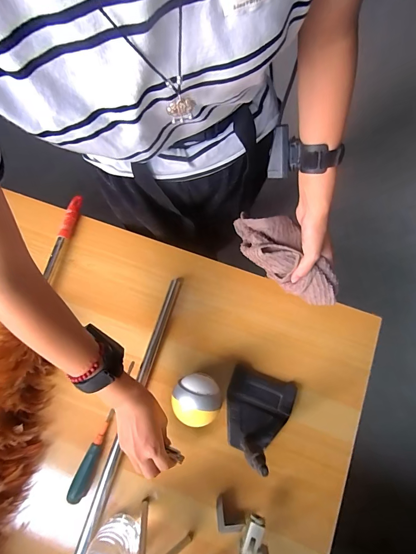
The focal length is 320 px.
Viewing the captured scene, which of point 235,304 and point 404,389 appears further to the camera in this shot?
point 404,389

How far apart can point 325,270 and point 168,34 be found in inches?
15.03

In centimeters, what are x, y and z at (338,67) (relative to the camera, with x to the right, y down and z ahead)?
(13.9, -22.3, 33.9)

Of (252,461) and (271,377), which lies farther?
(271,377)

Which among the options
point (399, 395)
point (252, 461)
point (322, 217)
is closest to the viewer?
point (252, 461)

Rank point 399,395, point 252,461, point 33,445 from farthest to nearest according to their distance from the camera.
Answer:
point 399,395, point 33,445, point 252,461

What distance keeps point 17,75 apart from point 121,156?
118 mm

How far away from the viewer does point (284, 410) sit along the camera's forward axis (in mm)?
501

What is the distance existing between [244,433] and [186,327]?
0.20 m

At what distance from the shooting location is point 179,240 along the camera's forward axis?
67.6cm

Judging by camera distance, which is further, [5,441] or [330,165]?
[5,441]

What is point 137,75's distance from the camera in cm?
21.5

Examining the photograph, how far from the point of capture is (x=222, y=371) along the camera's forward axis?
0.54m

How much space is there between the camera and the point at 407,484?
1.21 metres

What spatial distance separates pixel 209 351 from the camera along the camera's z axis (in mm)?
555

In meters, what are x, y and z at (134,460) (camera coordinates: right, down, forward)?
(-0.095, 0.239, 0.414)

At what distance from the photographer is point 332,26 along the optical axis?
0.32m

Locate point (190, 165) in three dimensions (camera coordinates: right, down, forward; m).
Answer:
(-0.024, -0.146, 0.419)

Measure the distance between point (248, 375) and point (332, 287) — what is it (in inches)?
7.74

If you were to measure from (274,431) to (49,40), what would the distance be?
0.52 metres

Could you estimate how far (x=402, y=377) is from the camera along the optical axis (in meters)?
1.43

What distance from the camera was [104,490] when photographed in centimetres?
48.9

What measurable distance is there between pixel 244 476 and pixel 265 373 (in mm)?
160
